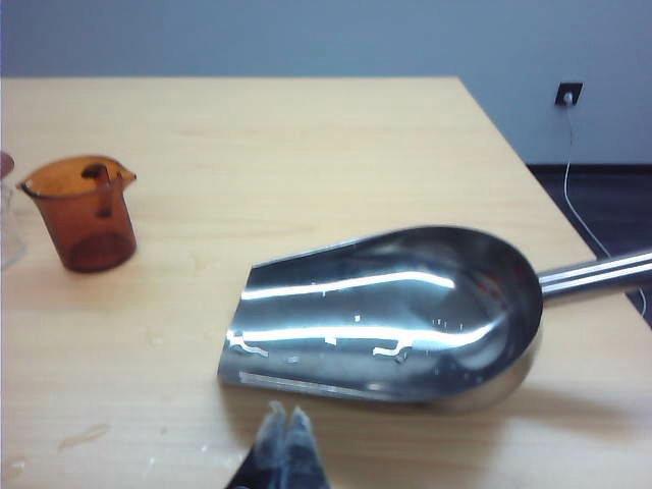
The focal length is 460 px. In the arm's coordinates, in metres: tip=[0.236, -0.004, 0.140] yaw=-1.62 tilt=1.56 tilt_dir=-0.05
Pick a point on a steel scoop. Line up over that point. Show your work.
Steel scoop: at (397, 311)
Going straight down, the gripper lands: below the picture
Offset right in the picture ~ 0.043 m
Offset up in the picture ~ 0.141 m
Picture right, in the arm's axes = (cos(yaw), sin(yaw)) = (cos(-1.62), sin(-1.62)) = (-0.049, -0.999)
Picture up, in the arm's axes = (-sin(yaw), cos(yaw)) = (0.999, -0.049)
Move = offset right * picture right + offset up * picture up = 0.043 * (-0.049, -0.999) + 0.141 * (0.999, -0.049) = (0.139, -0.050) m
Target = tip + move = (0.236, -0.004) + (0.139, -0.050) = (0.375, -0.054) m
Distance to move = sqrt(0.139**2 + (-0.050)**2) = 0.148 m
Lined up to begin with (within 0.02 m)? 0.148 >= 0.02, so no
